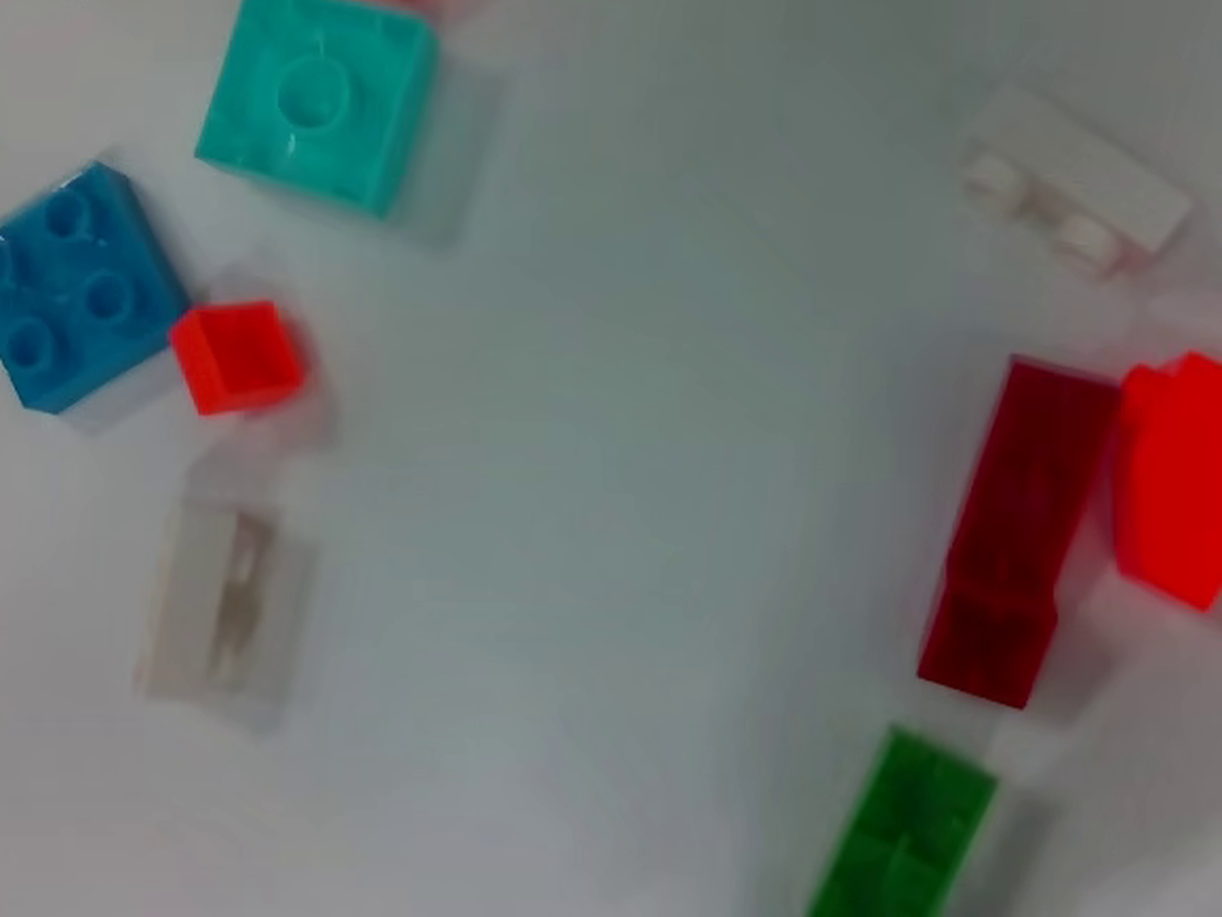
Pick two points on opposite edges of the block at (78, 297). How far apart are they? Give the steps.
Actual span ~ 3.2 cm
Opposite edges: (24, 209), (123, 370)
Span in the image = sqrt((123 - 24)**2 + (370 - 209)**2) = 189 px
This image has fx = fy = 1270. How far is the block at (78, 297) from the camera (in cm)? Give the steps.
Distance from the camera = focal length * actual span / span in the image = 1270 * 3.2 / 189 = 21.5 cm
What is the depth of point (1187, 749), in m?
0.187
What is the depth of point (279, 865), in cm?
21.0
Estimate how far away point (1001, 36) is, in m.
0.199
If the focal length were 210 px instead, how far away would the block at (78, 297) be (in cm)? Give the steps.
Distance from the camera = focal length * actual span / span in the image = 210 * 3.2 / 189 = 3.6 cm
